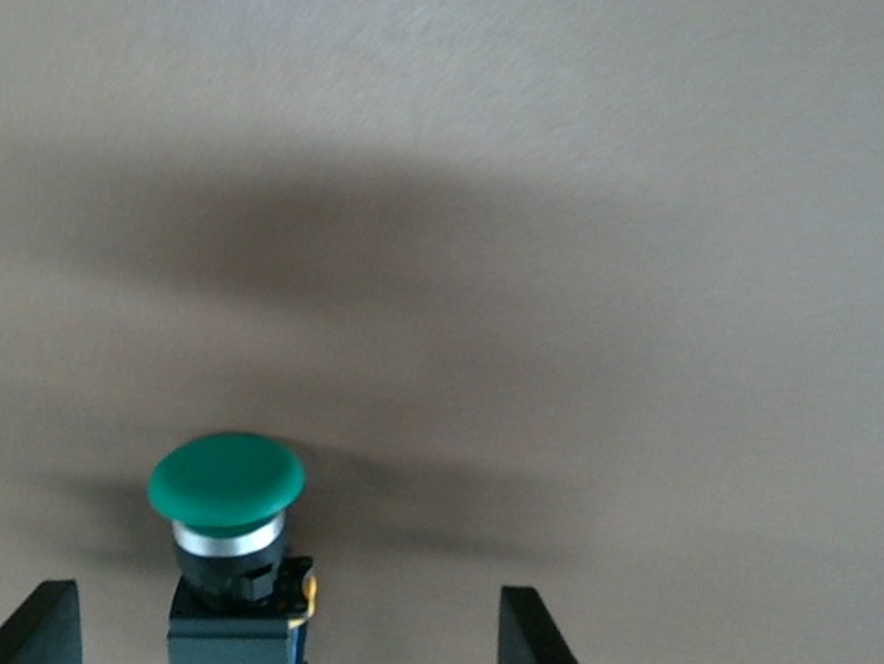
Q: I need to line up with the green cap. How far sideways? No need to be exact. Reply in plain English.
A: It comes to 2 cm to the left.
Q: How far does the hand have to reach forward to get level with the green cap? No need to be exact. Reply in plain English.
A: Close to 2 cm.
Q: What's the tool-frame vertical offset between the gripper's line and the green cap? No need to be exact. Reply in plain English.
A: Target offset 2 cm up.
